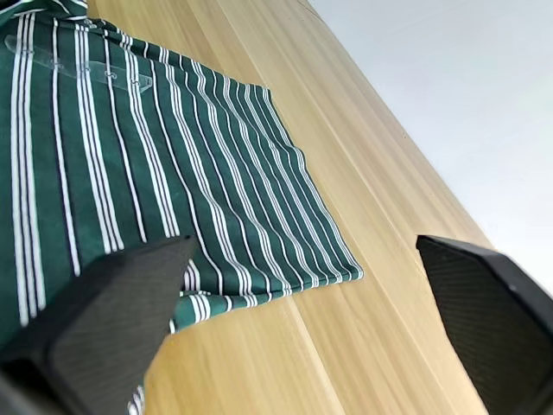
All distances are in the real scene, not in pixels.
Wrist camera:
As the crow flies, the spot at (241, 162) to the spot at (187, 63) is 15.1 cm.
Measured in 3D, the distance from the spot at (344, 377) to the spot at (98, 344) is 21.1 cm.
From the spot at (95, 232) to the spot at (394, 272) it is 35.4 cm.
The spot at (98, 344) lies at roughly 6.3 cm from the camera.
